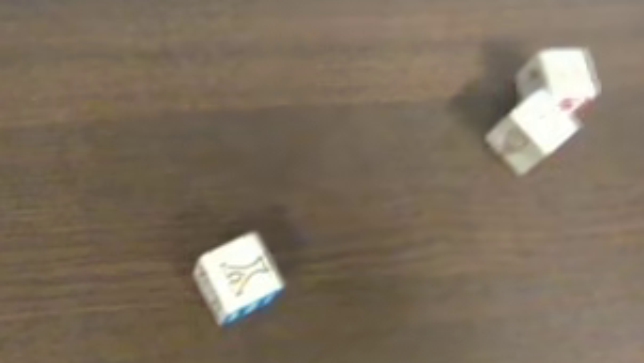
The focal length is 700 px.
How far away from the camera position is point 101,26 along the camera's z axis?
1.275 feet

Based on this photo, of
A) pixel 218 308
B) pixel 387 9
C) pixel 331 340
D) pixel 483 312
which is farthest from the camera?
pixel 387 9

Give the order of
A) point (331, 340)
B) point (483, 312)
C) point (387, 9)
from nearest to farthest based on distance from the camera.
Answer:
1. point (331, 340)
2. point (483, 312)
3. point (387, 9)

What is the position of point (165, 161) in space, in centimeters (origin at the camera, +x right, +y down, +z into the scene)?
(-8.5, -1.1, 36.6)

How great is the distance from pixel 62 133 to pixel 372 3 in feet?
0.678

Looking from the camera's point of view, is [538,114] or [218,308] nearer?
[218,308]

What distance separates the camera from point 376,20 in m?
0.440

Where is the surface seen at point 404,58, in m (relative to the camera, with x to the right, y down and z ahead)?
(0.048, -0.073, 0.433)

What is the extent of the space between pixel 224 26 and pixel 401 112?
11.5 centimetres

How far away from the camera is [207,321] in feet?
1.106

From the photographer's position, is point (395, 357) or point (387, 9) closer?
point (395, 357)

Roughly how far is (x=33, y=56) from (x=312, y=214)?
0.176 metres

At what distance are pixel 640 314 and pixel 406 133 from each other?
0.541 ft

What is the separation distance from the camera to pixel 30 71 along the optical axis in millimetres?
366

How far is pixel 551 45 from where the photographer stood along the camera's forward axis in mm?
467

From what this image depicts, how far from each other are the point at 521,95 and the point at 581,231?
0.089 m

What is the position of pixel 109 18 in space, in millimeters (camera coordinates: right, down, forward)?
(-122, -93, 392)

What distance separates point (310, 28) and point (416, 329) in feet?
0.616

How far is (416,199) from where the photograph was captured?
39.6cm

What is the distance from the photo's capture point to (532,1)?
1.571 ft

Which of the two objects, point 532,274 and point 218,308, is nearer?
point 218,308

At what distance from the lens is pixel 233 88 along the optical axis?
0.394 meters

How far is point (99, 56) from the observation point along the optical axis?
0.381 m
